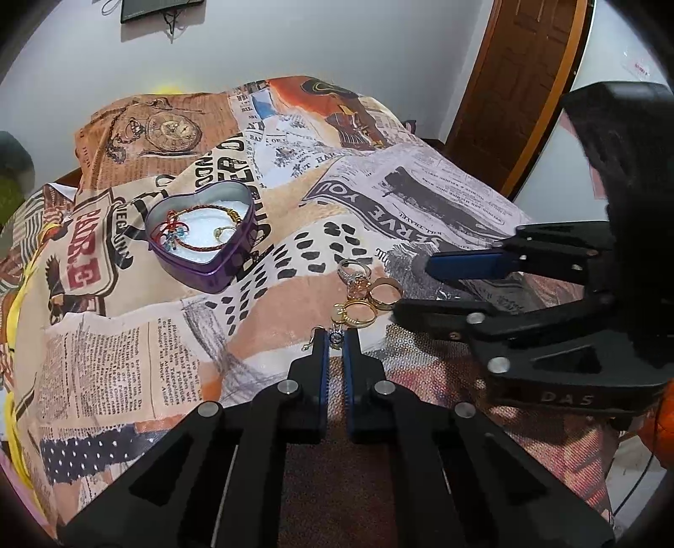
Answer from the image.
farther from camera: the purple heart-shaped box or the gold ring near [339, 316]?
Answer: the purple heart-shaped box
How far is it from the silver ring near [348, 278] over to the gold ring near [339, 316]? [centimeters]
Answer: 2.7 cm
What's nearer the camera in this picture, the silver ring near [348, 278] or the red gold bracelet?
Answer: the silver ring
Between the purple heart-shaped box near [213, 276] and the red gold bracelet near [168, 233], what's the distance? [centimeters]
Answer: 6.0 cm
